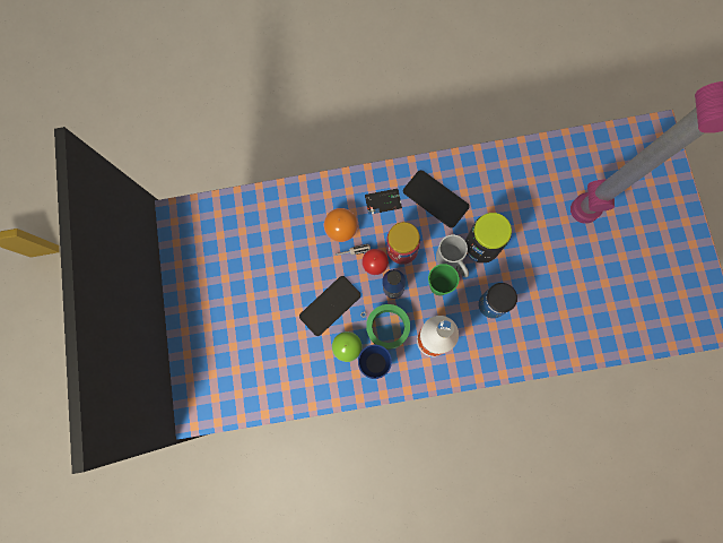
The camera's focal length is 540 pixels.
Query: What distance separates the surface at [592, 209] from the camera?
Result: It's roughly 1.23 m from the lens.
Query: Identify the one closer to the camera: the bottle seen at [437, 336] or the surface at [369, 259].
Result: The bottle seen at [437, 336] is closer to the camera.
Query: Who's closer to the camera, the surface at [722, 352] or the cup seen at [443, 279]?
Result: The cup seen at [443, 279] is the nearer one.
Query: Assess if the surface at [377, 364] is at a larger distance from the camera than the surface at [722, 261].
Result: Nope.
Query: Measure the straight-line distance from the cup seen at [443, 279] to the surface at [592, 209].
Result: The distance is about 0.37 m.
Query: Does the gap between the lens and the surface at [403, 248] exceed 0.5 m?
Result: Yep.
